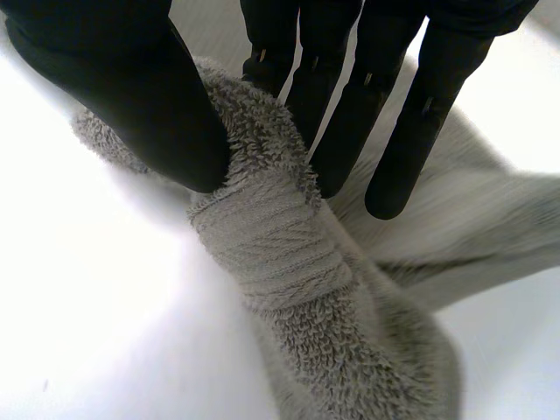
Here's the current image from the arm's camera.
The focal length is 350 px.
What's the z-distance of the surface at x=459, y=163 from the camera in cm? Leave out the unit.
26.0
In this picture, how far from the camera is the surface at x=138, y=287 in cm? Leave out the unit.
16.0
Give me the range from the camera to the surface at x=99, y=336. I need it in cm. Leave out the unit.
14.7
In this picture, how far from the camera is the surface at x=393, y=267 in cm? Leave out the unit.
20.0
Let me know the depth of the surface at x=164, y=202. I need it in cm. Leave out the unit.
18.3
